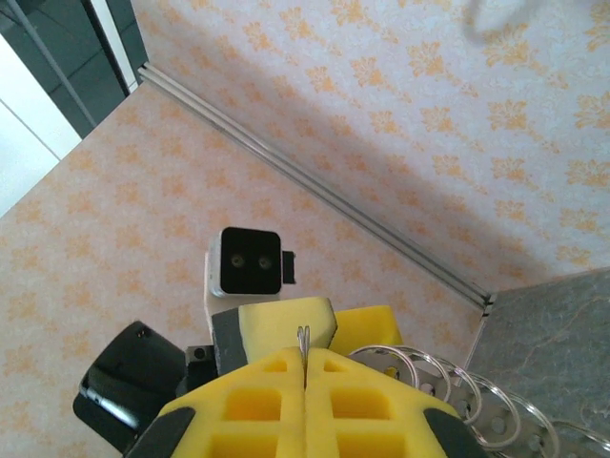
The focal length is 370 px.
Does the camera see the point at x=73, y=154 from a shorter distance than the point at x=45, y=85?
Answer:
Yes
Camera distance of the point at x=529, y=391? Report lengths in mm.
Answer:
About 551 millimetres
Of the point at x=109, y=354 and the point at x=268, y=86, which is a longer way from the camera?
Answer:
The point at x=268, y=86
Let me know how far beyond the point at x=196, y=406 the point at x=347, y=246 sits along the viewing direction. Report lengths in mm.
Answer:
About 784 millimetres
